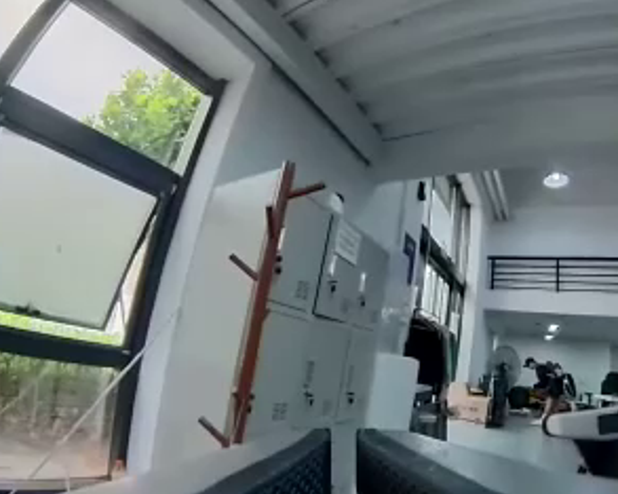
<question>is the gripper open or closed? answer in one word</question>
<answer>open</answer>
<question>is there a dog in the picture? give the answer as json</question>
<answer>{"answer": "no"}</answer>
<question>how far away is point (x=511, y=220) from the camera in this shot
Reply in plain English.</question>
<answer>Its depth is about 6.94 m.</answer>
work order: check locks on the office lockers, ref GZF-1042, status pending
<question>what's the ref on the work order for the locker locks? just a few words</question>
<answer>ref GZF-1042</answer>
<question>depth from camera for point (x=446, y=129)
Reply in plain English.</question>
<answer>I'd say 2.34 m.</answer>
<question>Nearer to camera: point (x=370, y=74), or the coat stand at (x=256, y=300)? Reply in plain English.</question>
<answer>The coat stand at (x=256, y=300), by the look of it.</answer>
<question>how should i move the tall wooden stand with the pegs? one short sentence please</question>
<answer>hold it upright by its main pole rather than by the pegs.</answer>
